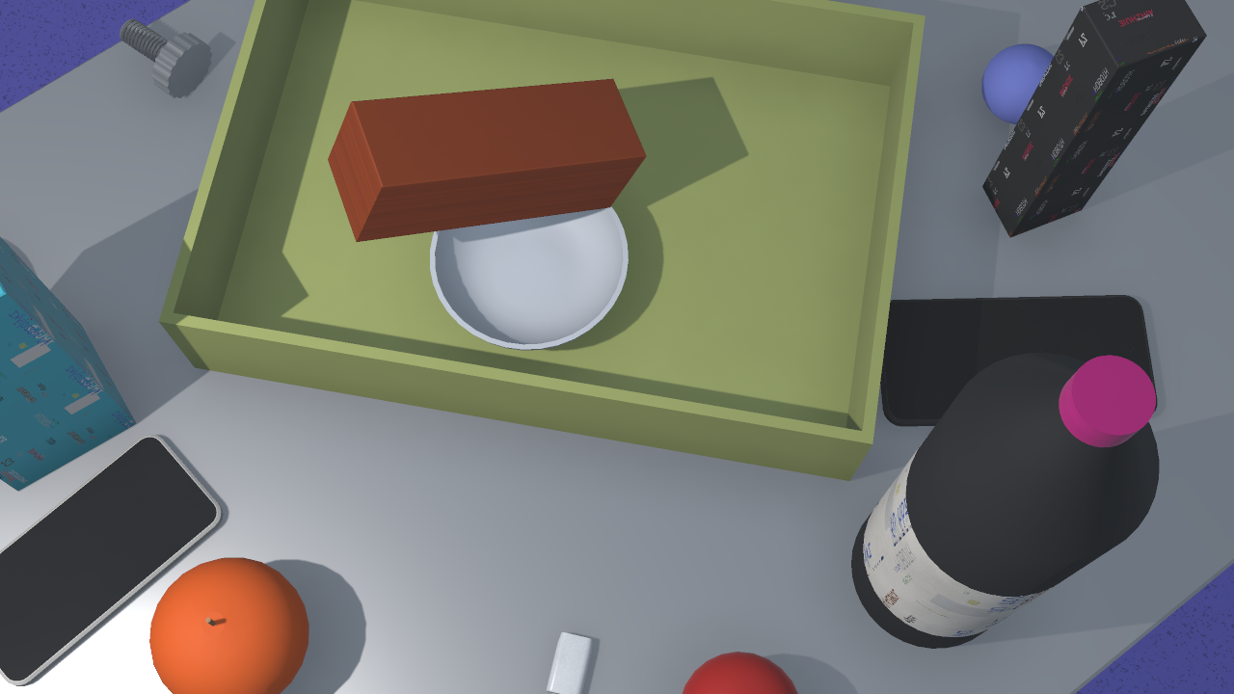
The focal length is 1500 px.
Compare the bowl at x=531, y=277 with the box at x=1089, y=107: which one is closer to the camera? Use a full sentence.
Comparing the bowl at x=531, y=277 with the box at x=1089, y=107, the nearer to the camera is the box.
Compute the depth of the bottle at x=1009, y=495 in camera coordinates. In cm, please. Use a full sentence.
The bottle at x=1009, y=495 sits 58.0 cm from the camera.
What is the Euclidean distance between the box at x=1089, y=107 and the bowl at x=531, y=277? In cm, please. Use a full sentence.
From the box at x=1089, y=107 to the bowl at x=531, y=277 it is 32.3 cm.
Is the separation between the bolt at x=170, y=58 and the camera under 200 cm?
yes
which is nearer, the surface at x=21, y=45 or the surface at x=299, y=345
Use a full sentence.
Between the surface at x=21, y=45 and the surface at x=299, y=345, the lens is nearest to the surface at x=299, y=345.
